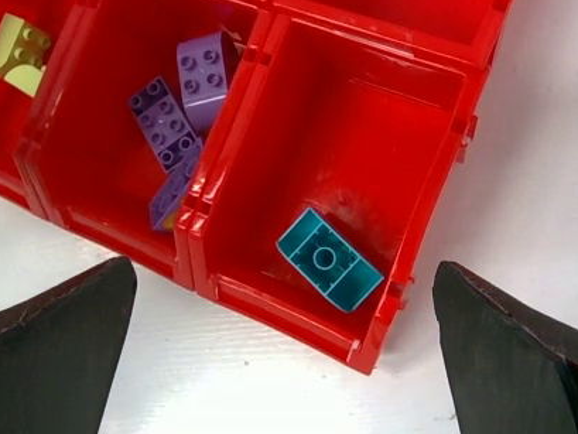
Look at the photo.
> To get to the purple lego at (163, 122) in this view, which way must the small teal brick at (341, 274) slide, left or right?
Left
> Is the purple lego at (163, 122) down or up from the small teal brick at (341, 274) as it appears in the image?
Up
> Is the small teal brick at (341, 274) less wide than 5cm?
Yes
